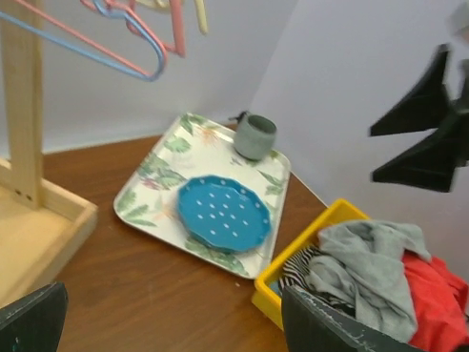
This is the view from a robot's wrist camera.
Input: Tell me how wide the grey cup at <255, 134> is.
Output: 0.093 meters.
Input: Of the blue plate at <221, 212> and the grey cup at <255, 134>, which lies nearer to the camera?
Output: The blue plate.
